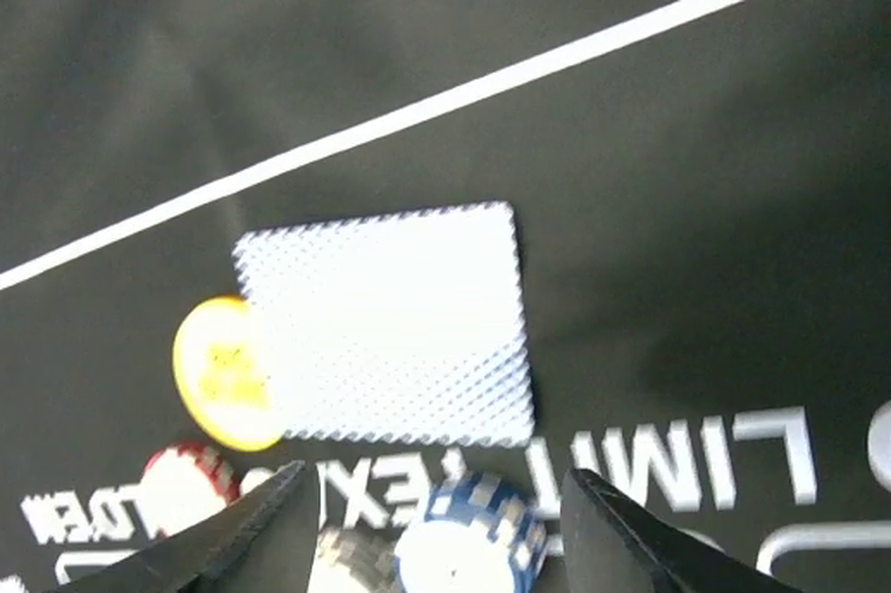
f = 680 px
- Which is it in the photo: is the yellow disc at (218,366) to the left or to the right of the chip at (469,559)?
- left
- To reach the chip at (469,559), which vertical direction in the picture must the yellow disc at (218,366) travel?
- down
